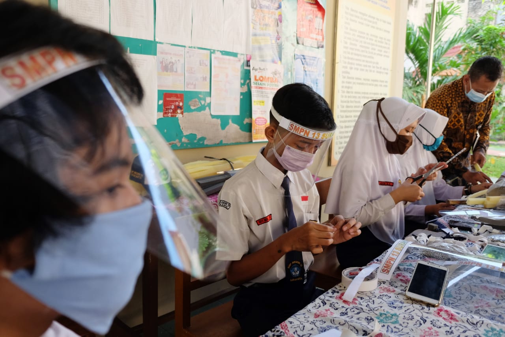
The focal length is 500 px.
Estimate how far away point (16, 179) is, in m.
0.579
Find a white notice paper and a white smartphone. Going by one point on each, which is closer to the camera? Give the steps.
White notice paper: at (147, 83), depth ≈ 177.2 cm
White smartphone: at (427, 283), depth ≈ 108.1 cm
Comparison: 108.1 < 177.2
Closer to the camera: white smartphone
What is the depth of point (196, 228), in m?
0.739
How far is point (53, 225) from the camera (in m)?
0.593
